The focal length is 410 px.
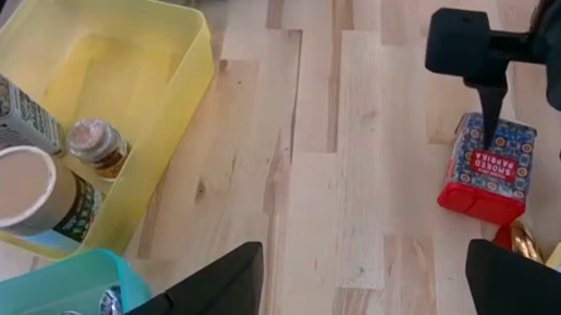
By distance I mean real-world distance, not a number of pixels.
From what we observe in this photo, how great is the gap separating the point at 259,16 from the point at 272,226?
253 millimetres

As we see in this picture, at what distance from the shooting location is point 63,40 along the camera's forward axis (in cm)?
48.8

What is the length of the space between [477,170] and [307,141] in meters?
0.161

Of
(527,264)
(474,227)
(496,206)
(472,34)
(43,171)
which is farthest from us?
(474,227)

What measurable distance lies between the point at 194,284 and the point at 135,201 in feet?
1.018

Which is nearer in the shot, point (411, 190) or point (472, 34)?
point (472, 34)

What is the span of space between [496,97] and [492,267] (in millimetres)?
231

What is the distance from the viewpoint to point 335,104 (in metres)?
0.419

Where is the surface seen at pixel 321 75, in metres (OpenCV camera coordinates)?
(0.045, -0.086, 0.438)

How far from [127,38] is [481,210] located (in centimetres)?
41.4

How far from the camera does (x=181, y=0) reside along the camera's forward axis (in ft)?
1.675

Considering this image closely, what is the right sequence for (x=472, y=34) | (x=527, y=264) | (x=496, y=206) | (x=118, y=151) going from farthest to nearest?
(x=118, y=151) > (x=496, y=206) > (x=472, y=34) > (x=527, y=264)

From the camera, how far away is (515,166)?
31.9 cm

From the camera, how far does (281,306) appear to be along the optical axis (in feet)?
1.103

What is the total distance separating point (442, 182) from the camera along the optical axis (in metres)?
0.366

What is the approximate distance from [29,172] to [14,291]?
0.105 metres

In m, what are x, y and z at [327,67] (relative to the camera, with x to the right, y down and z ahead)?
(0.052, -0.097, 0.442)

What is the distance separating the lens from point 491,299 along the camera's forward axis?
8.5cm

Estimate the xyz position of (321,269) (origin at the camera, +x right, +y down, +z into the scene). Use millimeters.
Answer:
(36, 97, 346)

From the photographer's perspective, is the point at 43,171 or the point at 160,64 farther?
the point at 160,64

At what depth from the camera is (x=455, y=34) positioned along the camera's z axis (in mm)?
256

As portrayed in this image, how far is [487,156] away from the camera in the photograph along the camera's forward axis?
1.069 feet

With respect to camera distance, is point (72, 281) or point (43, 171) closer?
point (43, 171)
